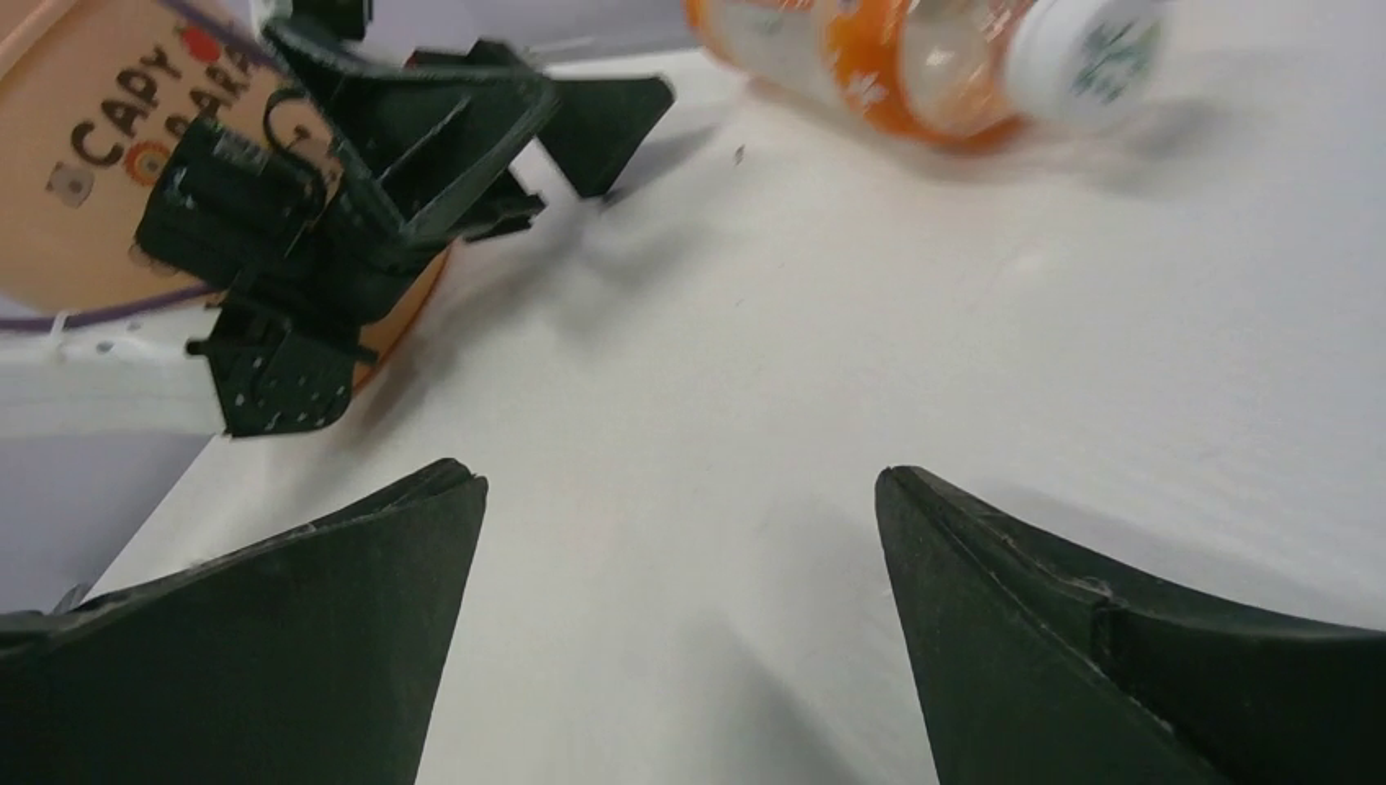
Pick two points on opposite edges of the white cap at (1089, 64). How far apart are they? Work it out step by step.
Physical size ≈ 3.6 cm
Opposite edges: (1005, 64), (1156, 64)
Size in the image = 1156 − 1005 = 151 px
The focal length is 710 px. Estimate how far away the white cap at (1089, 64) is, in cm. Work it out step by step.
Distance from the camera = focal length × physical size ÷ size in the image = 710 × 3.6 ÷ 151 = 16.9 cm
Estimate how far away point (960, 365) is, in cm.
18.2
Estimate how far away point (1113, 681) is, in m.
0.07
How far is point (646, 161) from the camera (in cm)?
37.9
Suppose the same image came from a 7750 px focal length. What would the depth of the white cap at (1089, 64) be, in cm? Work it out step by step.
Distance from the camera = focal length × physical size ÷ size in the image = 7750 × 3.6 ÷ 151 = 184.8 cm
